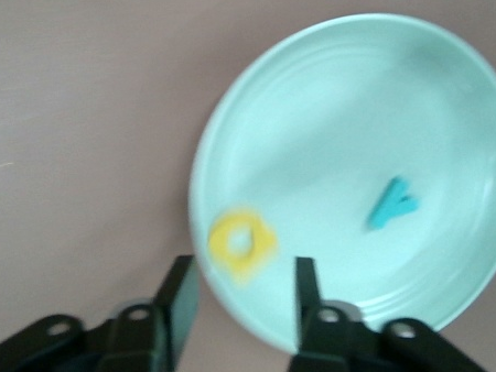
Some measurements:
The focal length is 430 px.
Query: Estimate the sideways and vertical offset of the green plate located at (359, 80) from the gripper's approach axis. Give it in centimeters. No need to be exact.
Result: right: 6 centimeters, up: 8 centimeters
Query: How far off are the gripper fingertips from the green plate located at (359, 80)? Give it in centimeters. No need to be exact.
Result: 14 centimeters
